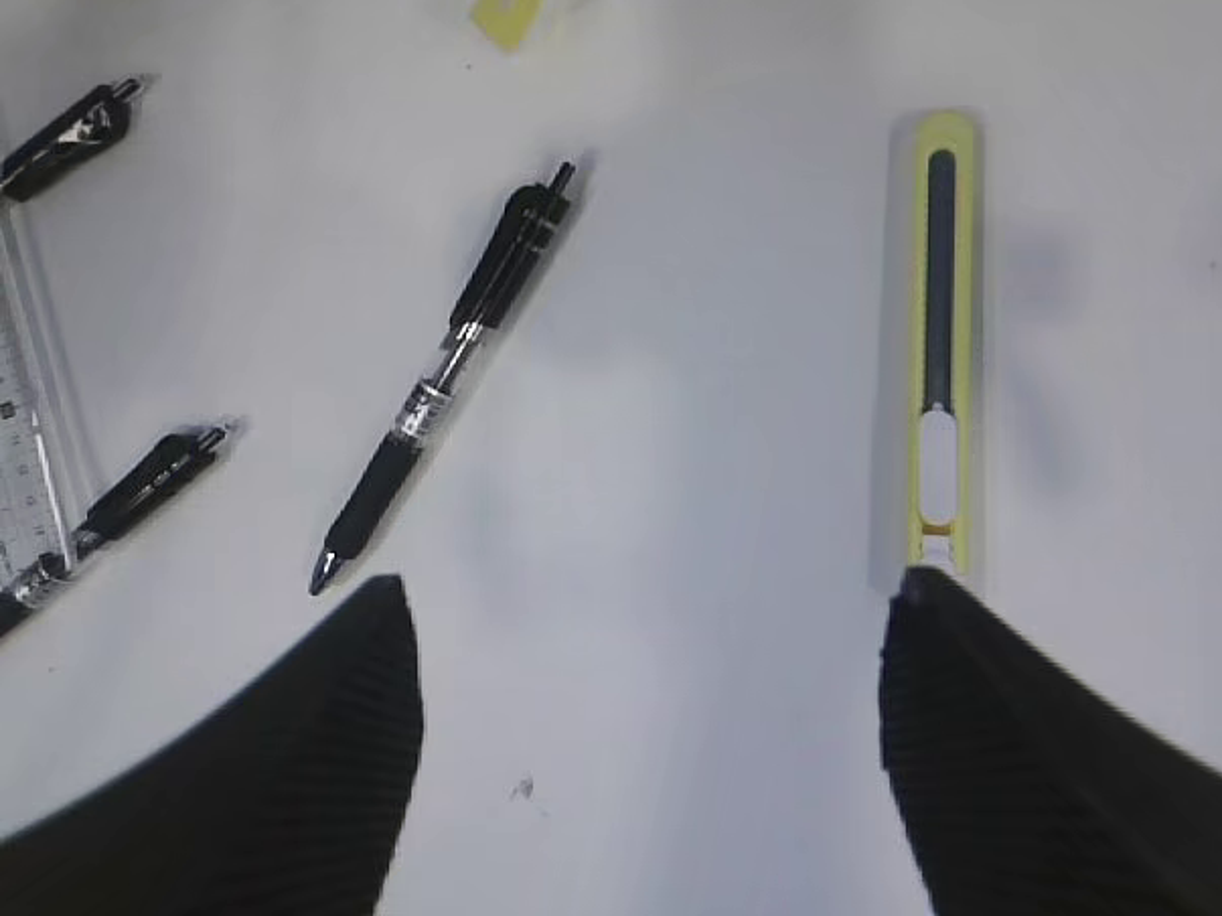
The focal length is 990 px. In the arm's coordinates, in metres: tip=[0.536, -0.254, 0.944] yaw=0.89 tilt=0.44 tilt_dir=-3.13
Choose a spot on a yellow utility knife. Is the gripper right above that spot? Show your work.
Yellow utility knife: pixel (947, 144)
Spot straight below the gripper: (792, 433)
Error right in the image ≈ 0.038 m
Error up in the image ≈ 0.074 m
Image right, in the arm's axes = (cos(yaw), sin(yaw)) = (cos(0.89), sin(0.89)) = (0.629, 0.777)
Image up, in the arm's axes = (-sin(yaw), cos(yaw)) = (-0.777, 0.629)
Move = error right × image right + error up × image up = 0.038 × (0.629, 0.777) + 0.074 × (-0.777, 0.629) = (-0.034, 0.076) m
Target = tip + move = (0.536, -0.254) + (-0.034, 0.076) = (0.502, -0.178) m
Length of the move = √((-0.034)² + 0.076²) = 0.083 m
Lined up (within 0.02 m)? 0.083 ≥ 0.02, so no
